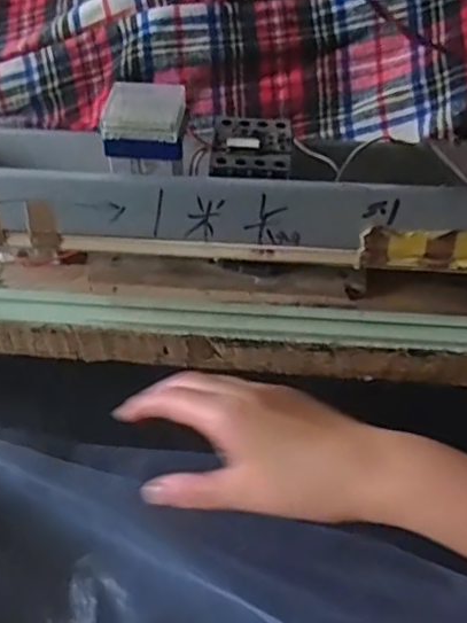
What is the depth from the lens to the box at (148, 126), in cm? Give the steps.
Opposite edges: (99, 121), (184, 121)
Physical size parallel to the image plane ≈ 5.8 cm
Apparent size = 184 − 99 = 85 px
Focal length ≈ 660 px
Distance from the camera = focal length × physical size / apparent size = 660 × 5.8 / 85 = 45.0 cm
